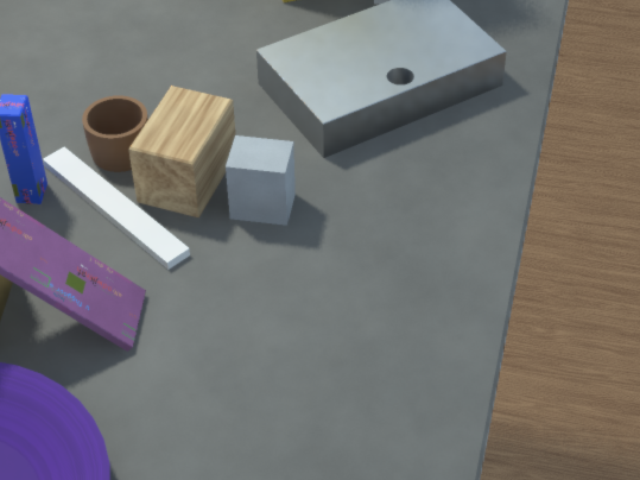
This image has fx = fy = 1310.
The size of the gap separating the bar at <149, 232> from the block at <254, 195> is 3.8 cm.
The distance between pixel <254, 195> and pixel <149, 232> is 6.9 cm.
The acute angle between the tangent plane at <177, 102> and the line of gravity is 90°.
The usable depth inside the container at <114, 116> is 2.9 cm.
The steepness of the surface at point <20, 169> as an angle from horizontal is 90°.
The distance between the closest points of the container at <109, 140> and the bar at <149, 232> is 0.7 cm.
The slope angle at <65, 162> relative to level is 0°.
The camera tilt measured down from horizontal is 46°.
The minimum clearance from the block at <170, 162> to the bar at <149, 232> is 0.5 cm.
